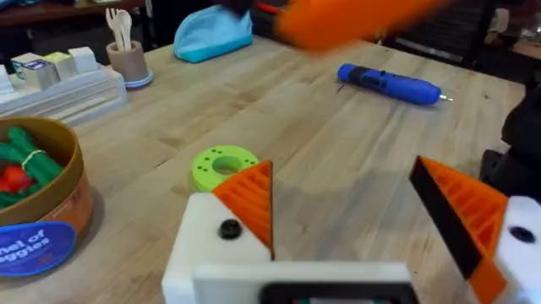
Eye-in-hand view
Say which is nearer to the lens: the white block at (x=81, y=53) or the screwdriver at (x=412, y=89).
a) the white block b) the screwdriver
a
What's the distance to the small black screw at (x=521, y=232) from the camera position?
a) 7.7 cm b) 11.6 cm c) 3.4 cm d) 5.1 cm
b
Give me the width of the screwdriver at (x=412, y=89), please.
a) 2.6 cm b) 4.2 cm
b
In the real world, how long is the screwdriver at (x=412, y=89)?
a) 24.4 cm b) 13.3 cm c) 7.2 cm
a
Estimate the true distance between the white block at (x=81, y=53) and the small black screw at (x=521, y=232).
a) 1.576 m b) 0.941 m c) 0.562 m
c
